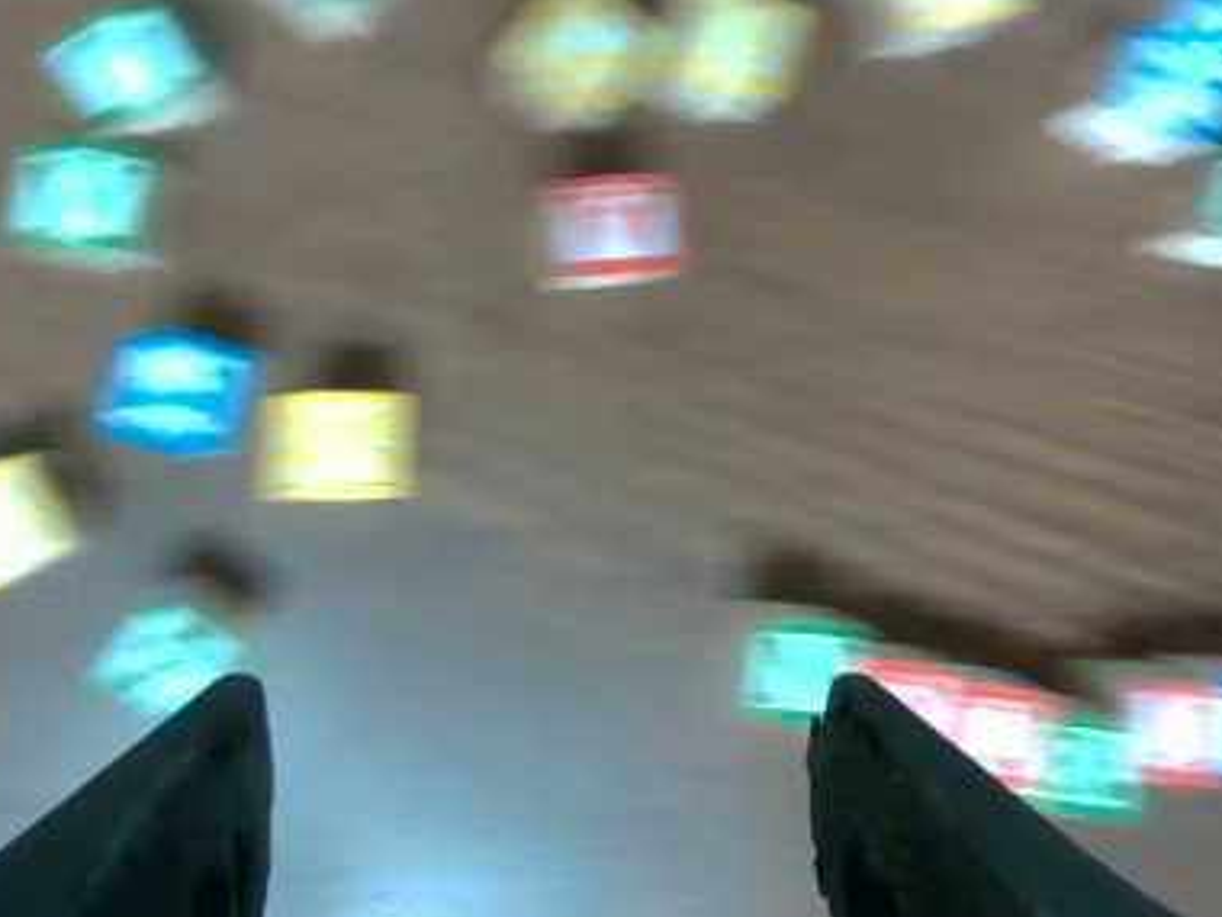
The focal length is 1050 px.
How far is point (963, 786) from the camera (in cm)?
7.1
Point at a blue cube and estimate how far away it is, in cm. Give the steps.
Pixel: (178, 390)
Opposite edges: (159, 452), (195, 335)
Size in pixels = sqrt((195 - 159)^2 + (452 - 335)^2) = 122 px
True size ≈ 3.4 cm
Depth = focal length * true size / size in pixels = 1050 * 3.4 / 122 = 29.3 cm
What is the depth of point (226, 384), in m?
0.29
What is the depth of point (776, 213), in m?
0.34
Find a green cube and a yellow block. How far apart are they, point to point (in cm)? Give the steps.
Green cube: pixel (133, 72), depth ≈ 29.5 cm
Yellow block: pixel (336, 432), depth ≈ 29.6 cm
Gap in the image plane ≈ 11.7 cm
Depth gap = 29.6 - 29.5 = 0.1 cm
Distance = sqrt(gap in the image plane^2 + depth gap^2) = sqrt(11.7^2 + 0.1^2) = 11.7 cm
